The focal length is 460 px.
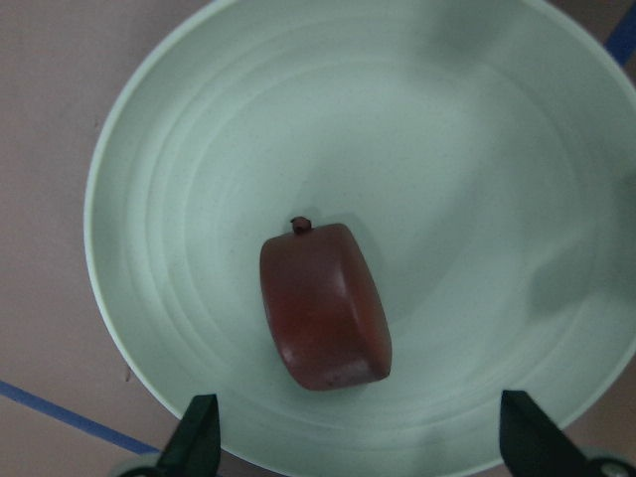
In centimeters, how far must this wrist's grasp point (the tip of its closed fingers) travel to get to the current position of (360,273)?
4.7

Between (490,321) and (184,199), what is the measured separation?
13.0cm

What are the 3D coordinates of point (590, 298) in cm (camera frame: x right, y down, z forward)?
(9.9, 2.1, 16.9)

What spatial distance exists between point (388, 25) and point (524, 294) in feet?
0.370

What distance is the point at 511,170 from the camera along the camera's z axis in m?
0.162

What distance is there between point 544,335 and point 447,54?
0.373ft

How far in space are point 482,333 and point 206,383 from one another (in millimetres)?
119

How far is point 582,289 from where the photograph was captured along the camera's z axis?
6.69 inches

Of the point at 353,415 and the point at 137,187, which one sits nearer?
the point at 137,187

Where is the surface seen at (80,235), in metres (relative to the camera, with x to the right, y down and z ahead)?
(-0.100, -0.002, 0.192)

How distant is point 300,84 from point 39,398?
0.204 metres

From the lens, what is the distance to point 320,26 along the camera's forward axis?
14.0cm

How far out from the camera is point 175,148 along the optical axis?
16.0 cm

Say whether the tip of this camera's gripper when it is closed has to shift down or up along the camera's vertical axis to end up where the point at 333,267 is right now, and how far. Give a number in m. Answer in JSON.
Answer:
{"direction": "up", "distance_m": 0.049}

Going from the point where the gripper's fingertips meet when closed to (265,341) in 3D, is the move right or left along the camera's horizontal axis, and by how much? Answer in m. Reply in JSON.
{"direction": "left", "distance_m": 0.036}

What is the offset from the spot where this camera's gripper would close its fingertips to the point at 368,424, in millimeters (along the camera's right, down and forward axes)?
(9, 26, 47)

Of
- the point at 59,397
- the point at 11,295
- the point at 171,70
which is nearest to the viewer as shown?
the point at 171,70

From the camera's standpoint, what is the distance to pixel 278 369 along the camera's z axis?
20.4 cm

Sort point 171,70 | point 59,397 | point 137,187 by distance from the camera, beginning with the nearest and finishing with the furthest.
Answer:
point 171,70, point 137,187, point 59,397

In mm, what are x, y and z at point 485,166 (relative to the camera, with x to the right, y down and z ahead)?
(58, -26, 163)

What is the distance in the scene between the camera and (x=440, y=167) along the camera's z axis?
0.164 metres

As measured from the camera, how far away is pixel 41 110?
172mm

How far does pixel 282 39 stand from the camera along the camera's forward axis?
142 millimetres

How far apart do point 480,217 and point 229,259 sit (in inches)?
3.88

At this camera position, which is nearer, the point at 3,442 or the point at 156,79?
the point at 156,79

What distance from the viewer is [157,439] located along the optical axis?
23.7 centimetres

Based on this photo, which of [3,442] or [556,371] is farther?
[3,442]
